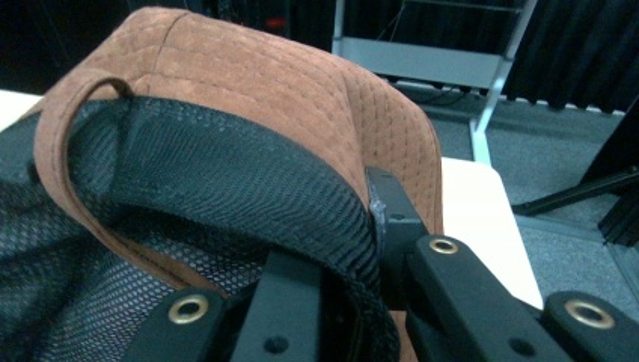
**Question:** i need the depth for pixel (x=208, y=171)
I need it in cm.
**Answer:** 7.1 centimeters

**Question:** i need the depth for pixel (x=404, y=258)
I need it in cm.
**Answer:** 7.8 centimeters

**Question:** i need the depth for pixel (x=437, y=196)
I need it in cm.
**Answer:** 16.2 centimeters

